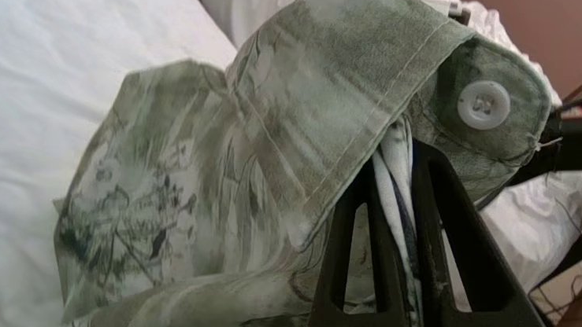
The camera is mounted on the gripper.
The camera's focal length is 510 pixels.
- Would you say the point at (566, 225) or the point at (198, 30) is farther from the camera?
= point at (566, 225)
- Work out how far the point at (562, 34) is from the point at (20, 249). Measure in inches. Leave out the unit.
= 128.5
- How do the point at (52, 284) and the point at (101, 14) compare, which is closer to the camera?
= point at (52, 284)
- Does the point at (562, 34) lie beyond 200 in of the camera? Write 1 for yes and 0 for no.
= 0
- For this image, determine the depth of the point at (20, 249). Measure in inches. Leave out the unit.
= 18.6
